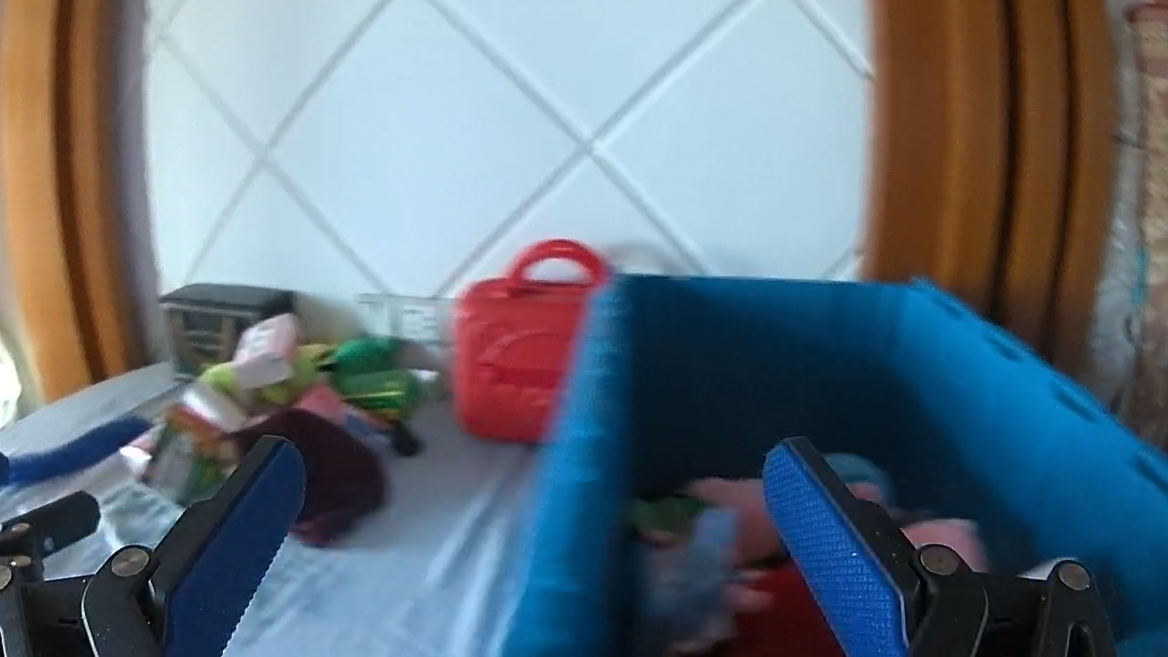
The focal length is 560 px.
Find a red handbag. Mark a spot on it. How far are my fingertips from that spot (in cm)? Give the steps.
Where the fingertips would meet: at (539, 431), depth ≈ 12.9 cm
Red handbag: at (512, 327), depth ≈ 75.8 cm
Forward = object depth - fingertip depth = 75.8 - 12.9 = 62.9 cm
Right of the fingertips ≈ -3.2 cm
Down from the fingertips ≈ 3.2 cm
Straight-line distance = sqrt(forward^2 + right^2 + down^2) = sqrt(62.9^2 + (-3.2)^2 + 3.2^2) = 63.1 cm
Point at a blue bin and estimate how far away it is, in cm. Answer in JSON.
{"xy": [689, 376], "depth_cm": 65.1}
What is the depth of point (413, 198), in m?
0.915
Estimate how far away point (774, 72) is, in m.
0.764
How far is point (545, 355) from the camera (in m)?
0.757
